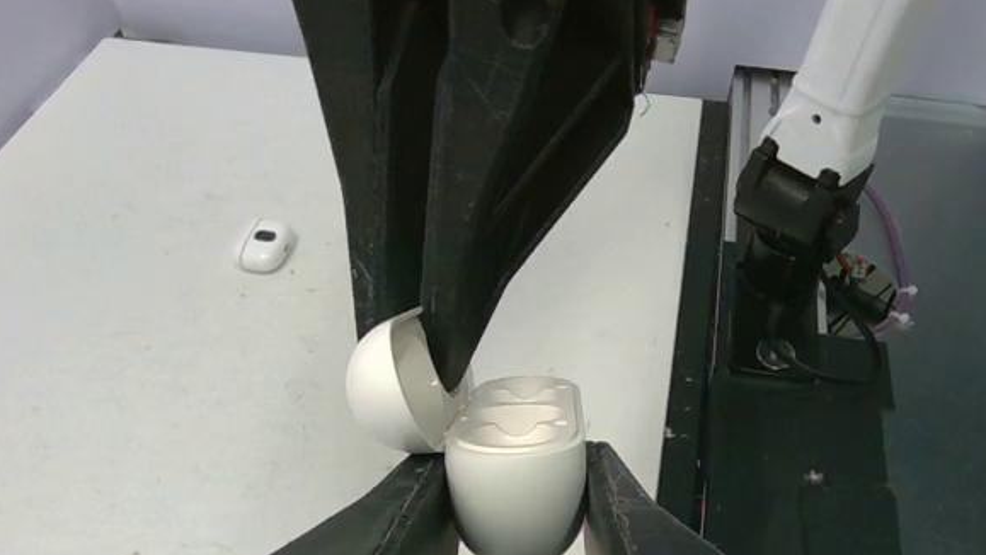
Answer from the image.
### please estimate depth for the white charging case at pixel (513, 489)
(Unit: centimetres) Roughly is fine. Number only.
12

